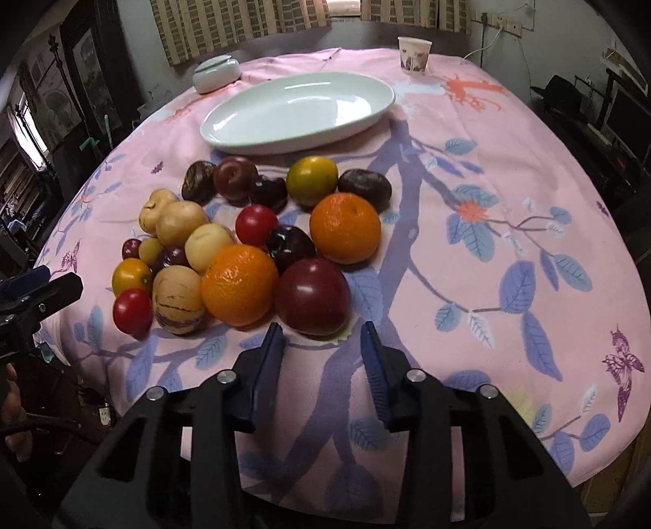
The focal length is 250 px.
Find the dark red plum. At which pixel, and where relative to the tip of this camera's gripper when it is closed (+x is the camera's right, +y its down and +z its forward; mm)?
[312,297], offset (-6, -22, -12)

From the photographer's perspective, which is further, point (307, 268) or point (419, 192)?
point (419, 192)

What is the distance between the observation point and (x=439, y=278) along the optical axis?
143 millimetres

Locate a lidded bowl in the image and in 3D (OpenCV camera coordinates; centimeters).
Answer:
(217, 74), at (-27.2, -49.3, 46.2)

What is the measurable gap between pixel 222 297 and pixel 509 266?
178 millimetres

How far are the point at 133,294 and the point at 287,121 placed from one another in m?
0.27

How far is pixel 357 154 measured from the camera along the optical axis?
0.22 metres

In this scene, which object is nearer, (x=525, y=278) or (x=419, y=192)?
(x=525, y=278)

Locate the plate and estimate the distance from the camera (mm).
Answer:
(297, 110), 298 mm

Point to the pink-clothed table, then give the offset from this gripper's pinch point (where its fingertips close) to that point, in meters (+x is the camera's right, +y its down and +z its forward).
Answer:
(509, 171), offset (0.187, -0.132, 0.058)

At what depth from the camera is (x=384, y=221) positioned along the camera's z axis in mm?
175

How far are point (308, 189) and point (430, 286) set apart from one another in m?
0.11

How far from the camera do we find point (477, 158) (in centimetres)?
20.4

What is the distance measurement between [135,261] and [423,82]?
0.51 m

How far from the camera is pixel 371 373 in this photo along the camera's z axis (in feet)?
0.32

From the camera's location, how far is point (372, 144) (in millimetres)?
231

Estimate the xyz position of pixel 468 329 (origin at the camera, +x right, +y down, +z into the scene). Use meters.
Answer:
(0.082, 0.036, 0.120)

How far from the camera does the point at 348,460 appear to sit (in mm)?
87

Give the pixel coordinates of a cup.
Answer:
[414,54]

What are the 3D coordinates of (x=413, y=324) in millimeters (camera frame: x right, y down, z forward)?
(51, 32, 131)

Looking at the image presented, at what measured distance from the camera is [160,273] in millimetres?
129

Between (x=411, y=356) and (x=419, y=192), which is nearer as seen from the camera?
(x=411, y=356)
